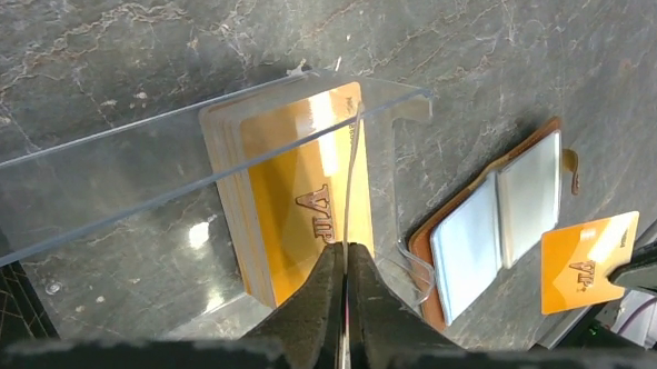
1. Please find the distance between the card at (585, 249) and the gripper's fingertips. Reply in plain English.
Around 7 inches, I'd say.
